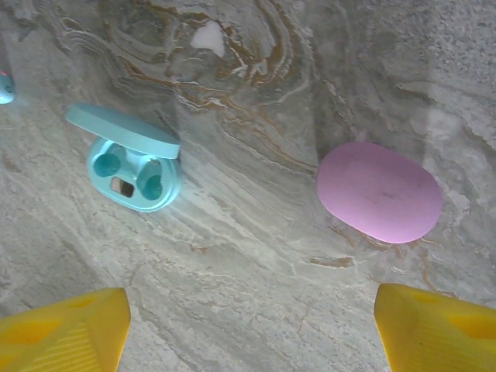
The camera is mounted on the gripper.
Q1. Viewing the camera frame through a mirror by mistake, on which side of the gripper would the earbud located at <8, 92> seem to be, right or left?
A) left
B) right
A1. B

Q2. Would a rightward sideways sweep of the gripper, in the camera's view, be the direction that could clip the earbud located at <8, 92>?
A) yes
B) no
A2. B

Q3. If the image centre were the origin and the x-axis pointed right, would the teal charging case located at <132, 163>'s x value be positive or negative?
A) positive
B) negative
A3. B

